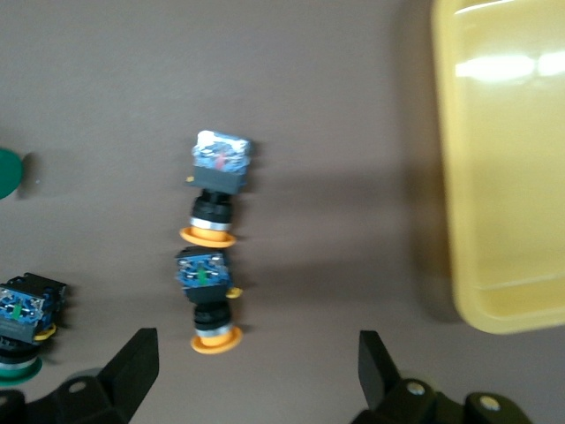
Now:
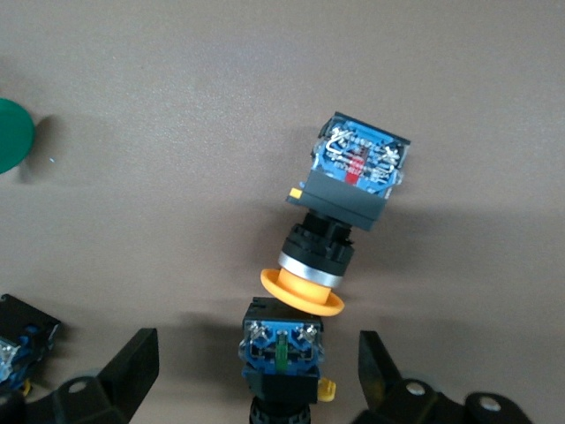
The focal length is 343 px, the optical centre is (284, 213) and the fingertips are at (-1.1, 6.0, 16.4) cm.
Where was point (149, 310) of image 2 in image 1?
[121, 266]
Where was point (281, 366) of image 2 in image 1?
[202, 281]
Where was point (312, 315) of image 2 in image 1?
[217, 249]
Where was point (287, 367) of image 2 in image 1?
[206, 282]
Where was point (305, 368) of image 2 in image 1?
[217, 280]
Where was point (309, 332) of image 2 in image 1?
[214, 259]
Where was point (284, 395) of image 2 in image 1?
[208, 298]
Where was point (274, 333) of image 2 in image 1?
[196, 263]
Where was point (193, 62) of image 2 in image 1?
[117, 104]
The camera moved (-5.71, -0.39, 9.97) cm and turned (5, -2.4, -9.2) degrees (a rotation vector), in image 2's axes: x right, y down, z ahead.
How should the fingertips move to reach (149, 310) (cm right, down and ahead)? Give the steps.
In image 1: (121, 266)
Lens distortion: small
With the camera's turn undone = (121, 266) rotated by (-5, 2.4, 9.2) degrees = (127, 270)
Shift in y = 270 - 310 = -40 px
Pixels from centre = 270 - 213 = 57 px
Depth = (focal length * move down - pixels from centre * move ahead) / shift = (343 * (-0.39) - 57 * 9.97) / (-40) = (-133.77 - 568.29) / (-40) = -702.06 / (-40) = 17.6 cm
Right of the camera = (x - centre x) * depth / focal length = (149 - 284) * 17.6 / 343 = -6.9 cm
Down from the camera = (y - centre y) * depth / focal length = (310 - 213) * 17.6 / 343 = 5.0 cm
From the fingertips = (right, down, depth) - fingertips = (-6.9, 5.0, 17.6) - (-1.1, 6.0, 16.4) = (-5.8, -1.0, 1.2) cm
Between the fingers? no
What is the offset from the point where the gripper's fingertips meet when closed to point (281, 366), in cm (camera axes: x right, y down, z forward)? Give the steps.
In image 1: (202, 281)
Lens distortion: small
With the camera's turn undone = (202, 281) rotated by (-5, 2.4, 9.2) degrees = (203, 299)
Shift in x = 203 - 281 = -78 px
Pixels from centre = 203 - 284 = -81 px
Depth = (focal length * move right - pixels from centre * move ahead) / shift = (343 * (-5.71) - (-81) * 9.97) / (-78) = (-1958.53 - (-807.57)) / (-78) = -1150.96 / (-78) = 14.8 cm
Right of the camera = (x - centre x) * depth / focal length = (281 - 284) * 14.8 / 343 = -0.1 cm
Down from the camera = (y - centre y) * depth / focal length = (366 - 213) * 14.8 / 343 = 6.6 cm
From the fingertips = (right, down, depth) - fingertips = (-0.1, 6.6, 14.8) - (-1.1, 6.0, 16.4) = (1.0, 0.6, -1.6) cm
Between the fingers? yes
